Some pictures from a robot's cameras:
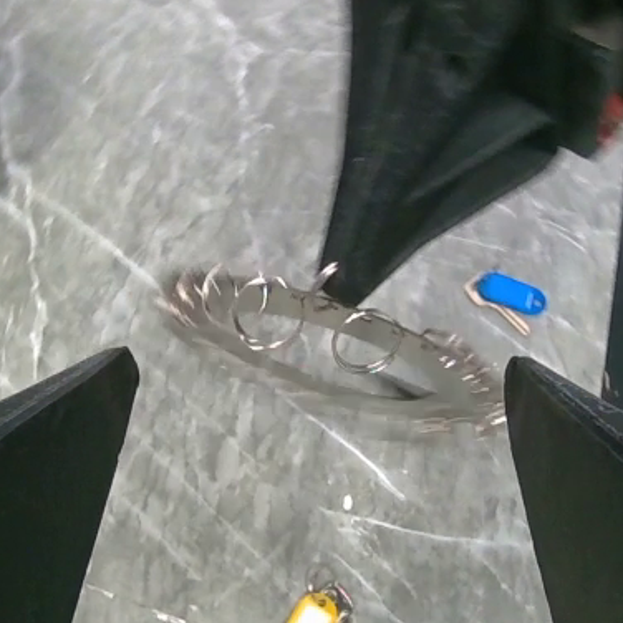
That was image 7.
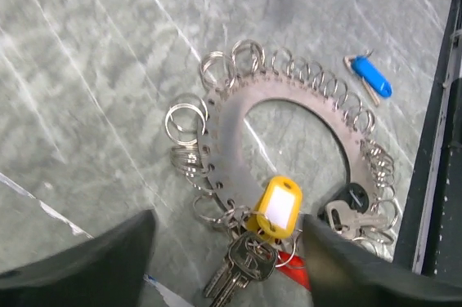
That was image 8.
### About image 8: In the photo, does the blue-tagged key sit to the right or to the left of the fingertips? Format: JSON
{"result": "right"}

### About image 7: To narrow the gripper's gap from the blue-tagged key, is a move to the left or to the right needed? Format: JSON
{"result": "right"}

